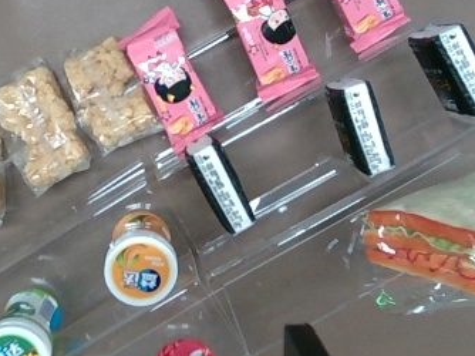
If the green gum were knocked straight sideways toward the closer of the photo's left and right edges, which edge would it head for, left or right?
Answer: left
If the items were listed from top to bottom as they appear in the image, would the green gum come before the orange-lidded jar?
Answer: no
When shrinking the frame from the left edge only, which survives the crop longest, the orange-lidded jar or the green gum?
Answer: the orange-lidded jar
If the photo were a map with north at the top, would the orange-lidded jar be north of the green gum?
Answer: yes
